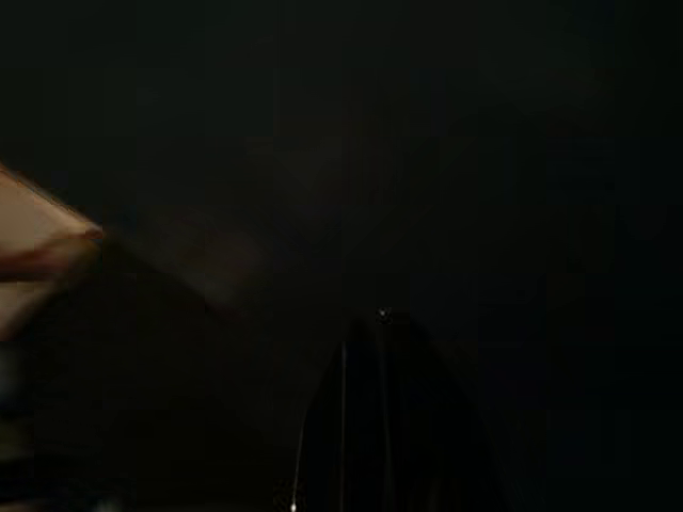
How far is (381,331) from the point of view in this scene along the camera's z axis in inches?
3.61
